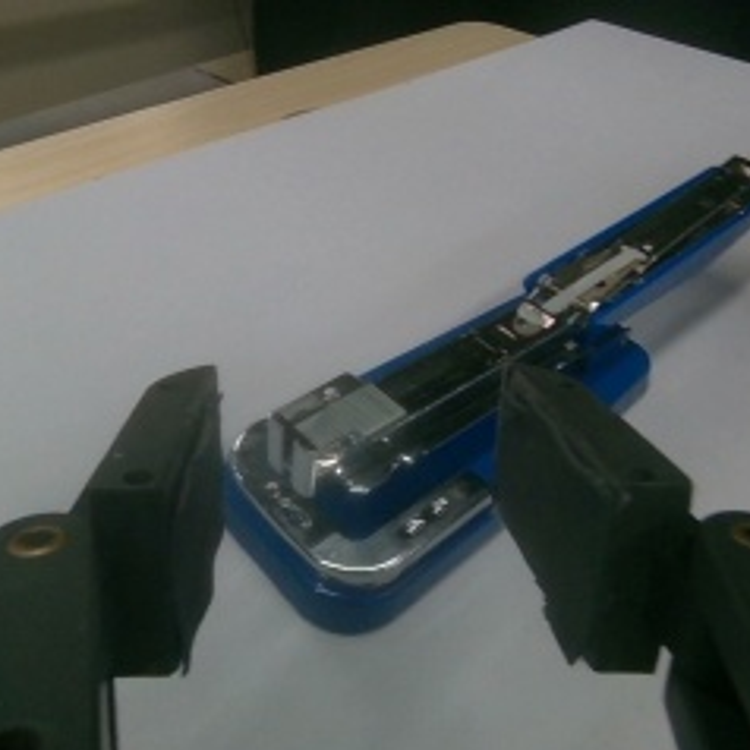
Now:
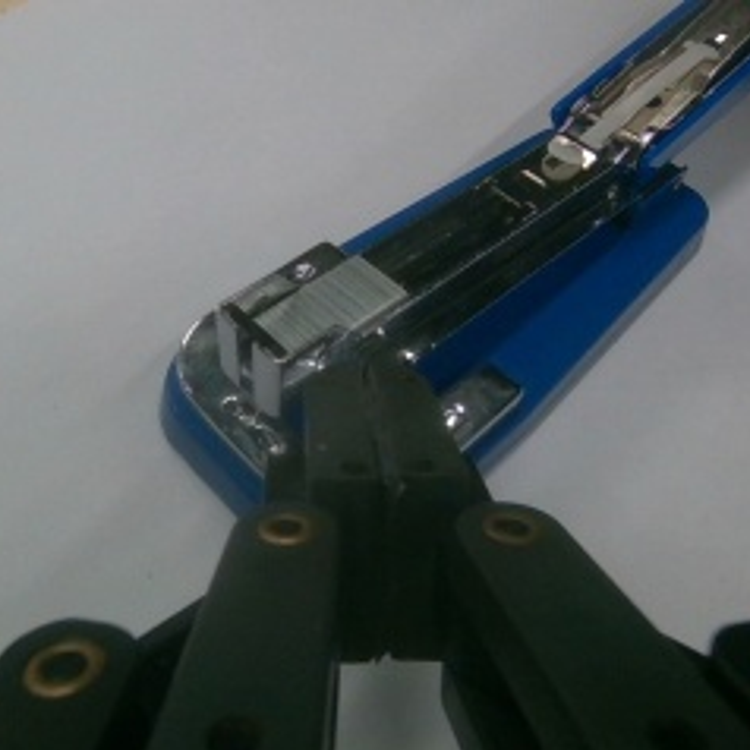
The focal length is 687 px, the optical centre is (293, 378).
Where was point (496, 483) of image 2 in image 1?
[466, 572]
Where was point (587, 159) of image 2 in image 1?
[547, 321]
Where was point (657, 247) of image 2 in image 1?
[607, 388]
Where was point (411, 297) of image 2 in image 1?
[409, 415]
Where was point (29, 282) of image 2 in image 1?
[114, 391]
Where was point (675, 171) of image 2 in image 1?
[621, 330]
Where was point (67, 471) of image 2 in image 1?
hidden
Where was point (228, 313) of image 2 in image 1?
[276, 420]
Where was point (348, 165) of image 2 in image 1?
[366, 312]
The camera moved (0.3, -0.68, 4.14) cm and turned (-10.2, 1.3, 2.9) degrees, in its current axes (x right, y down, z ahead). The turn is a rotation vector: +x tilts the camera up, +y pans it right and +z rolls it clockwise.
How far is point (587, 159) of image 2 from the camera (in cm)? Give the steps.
Match in image 1: (547, 321)
Lens distortion: small
Corrected for the turn = (547, 321) rotated by (10.2, -1.3, -2.9) degrees = (531, 183)
Shift in x = 531 - 587 = -56 px
Pixels from centre = 531 - 293 = 238 px
Depth = (focal length · move right - pixels from centre · move ahead) / shift = (687 · 0.3 - 238 · 4.14) / (-56) = (206.1 - 985.32) / (-56) = -779.22 / (-56) = 13.9 cm
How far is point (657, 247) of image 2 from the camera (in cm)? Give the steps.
Match in image 1: (607, 388)
Lens distortion: small
Corrected for the turn = (607, 388) rotated by (10.2, -1.3, -2.9) degrees = (590, 250)
Shift in x = 590 - 657 = -67 px
Pixels from centre = 590 - 293 = 297 px
Depth = (focal length · move right - pixels from centre · move ahead) / shift = (687 · 0.3 - 297 · 4.14) / (-67) = (206.1 - 1229.58) / (-67) = -1023.48 / (-67) = 15.3 cm
